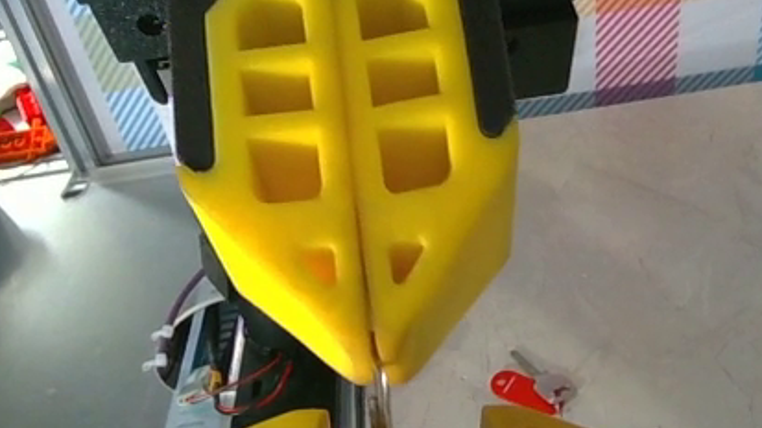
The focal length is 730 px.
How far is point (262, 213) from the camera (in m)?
0.102
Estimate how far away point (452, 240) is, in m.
0.100
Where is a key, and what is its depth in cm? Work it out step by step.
Location: (554, 386)
Edges: (512, 350), (569, 400)
Span in the image = sqrt((569 - 512)^2 + (400 - 350)^2) = 76 px
Physical span ≈ 5.1 cm
Distance = focal length * physical span / span in the image = 730 * 5.1 / 76 = 49.0 cm
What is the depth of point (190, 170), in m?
0.104
